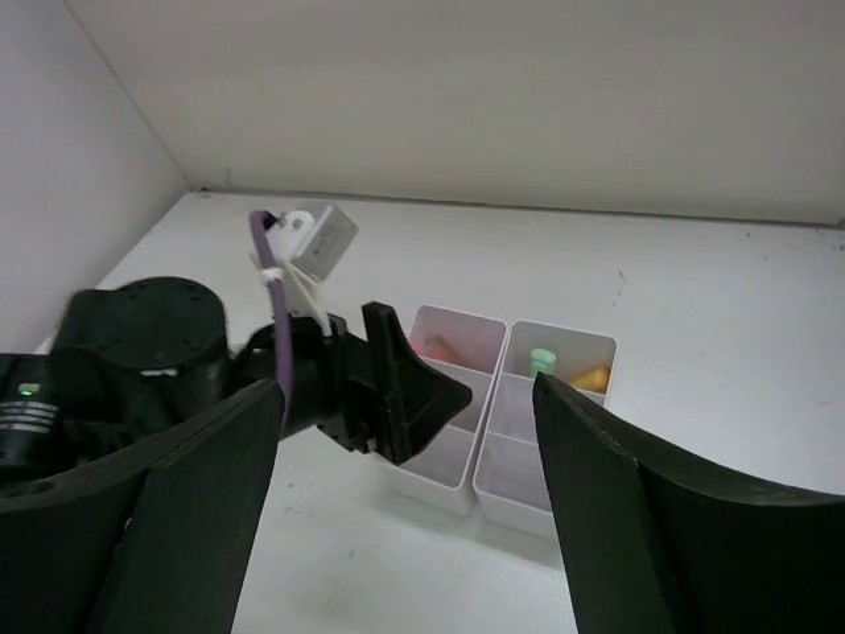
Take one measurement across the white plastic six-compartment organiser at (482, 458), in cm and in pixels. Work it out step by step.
Actual size ≈ 16.4 cm
Opposite edges: (478, 499), (520, 321)
Size in pixels = sqrt((520 - 478)^2 + (499 - 321)^2) = 183 px
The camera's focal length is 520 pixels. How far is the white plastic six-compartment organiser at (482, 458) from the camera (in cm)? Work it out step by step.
Depth = focal length * actual size / size in pixels = 520 * 16.4 / 183 = 46.6 cm
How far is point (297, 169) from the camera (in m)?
0.94
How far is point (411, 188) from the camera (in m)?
0.88
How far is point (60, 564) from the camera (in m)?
0.06
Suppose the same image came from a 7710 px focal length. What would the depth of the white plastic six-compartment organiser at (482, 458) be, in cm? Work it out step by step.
Depth = focal length * actual size / size in pixels = 7710 * 16.4 / 183 = 691.0 cm
